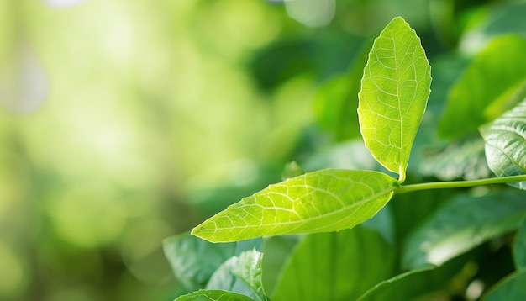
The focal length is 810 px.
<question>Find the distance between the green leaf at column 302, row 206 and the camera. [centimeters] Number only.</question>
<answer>24.6</answer>
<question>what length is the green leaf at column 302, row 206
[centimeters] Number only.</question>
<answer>6.4</answer>
